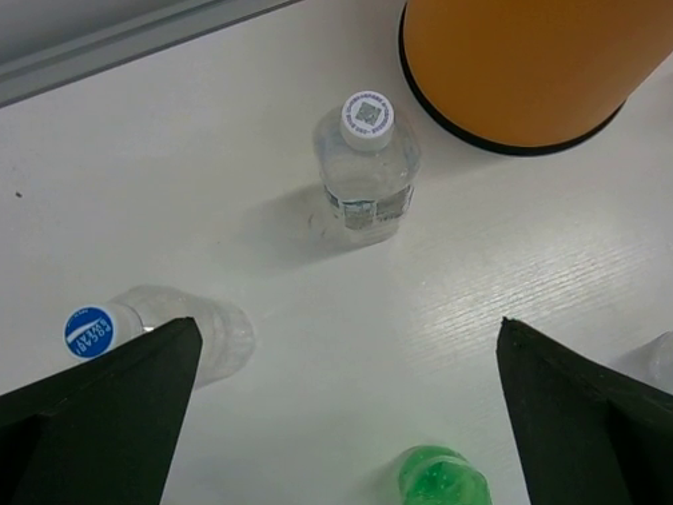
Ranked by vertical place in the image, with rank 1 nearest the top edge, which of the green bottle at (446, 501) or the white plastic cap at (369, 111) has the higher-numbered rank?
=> The green bottle.
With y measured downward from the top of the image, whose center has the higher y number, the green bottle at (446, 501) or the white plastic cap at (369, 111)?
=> The green bottle.
